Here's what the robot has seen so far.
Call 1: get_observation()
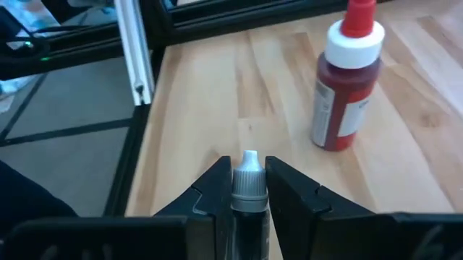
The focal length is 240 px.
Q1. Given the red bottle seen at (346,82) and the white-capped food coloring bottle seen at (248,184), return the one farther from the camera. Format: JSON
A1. {"answer": "red bottle"}

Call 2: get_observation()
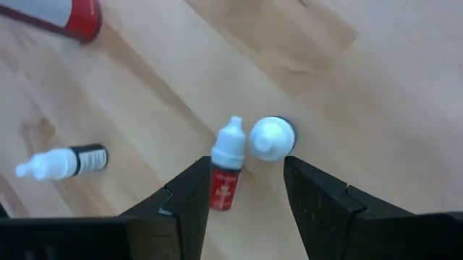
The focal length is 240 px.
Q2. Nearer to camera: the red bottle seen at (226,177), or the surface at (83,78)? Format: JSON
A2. {"answer": "red bottle seen at (226,177)"}

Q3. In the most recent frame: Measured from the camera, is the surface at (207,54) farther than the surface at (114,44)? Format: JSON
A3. {"answer": false}

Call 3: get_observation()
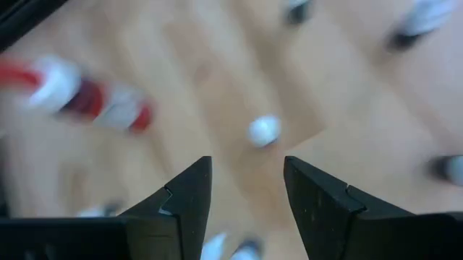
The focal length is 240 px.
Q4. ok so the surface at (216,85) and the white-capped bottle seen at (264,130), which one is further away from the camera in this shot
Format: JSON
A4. {"answer": "surface at (216,85)"}

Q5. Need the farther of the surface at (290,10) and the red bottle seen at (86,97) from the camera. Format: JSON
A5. {"answer": "surface at (290,10)"}

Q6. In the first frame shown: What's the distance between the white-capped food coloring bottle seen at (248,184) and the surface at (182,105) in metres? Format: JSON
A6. {"answer_m": 0.174}

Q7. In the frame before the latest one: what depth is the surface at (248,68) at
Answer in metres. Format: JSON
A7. {"answer_m": 0.129}

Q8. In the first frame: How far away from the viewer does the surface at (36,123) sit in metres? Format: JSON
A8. {"answer_m": 1.729}

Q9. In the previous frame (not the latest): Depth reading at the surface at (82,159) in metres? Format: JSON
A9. {"answer_m": 0.145}

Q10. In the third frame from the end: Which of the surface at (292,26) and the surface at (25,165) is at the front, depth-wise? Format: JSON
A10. {"answer": "surface at (292,26)"}

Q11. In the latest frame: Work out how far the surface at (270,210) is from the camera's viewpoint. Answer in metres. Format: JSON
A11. {"answer_m": 0.181}

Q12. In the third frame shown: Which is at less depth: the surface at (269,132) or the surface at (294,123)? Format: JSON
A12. {"answer": "surface at (269,132)"}

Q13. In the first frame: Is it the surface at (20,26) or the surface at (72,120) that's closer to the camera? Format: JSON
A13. {"answer": "surface at (20,26)"}

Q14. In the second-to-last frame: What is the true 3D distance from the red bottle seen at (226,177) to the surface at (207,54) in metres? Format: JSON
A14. {"answer_m": 0.070}

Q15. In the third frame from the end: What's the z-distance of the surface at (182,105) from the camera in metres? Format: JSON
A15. {"answer_m": 0.255}

